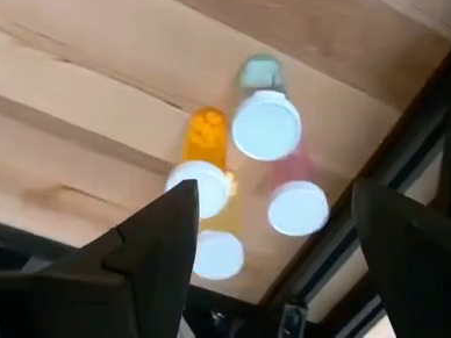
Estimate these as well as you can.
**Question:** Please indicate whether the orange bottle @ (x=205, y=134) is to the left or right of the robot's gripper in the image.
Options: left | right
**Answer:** left

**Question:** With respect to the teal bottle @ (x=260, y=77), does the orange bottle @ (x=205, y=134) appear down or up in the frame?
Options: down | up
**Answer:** down

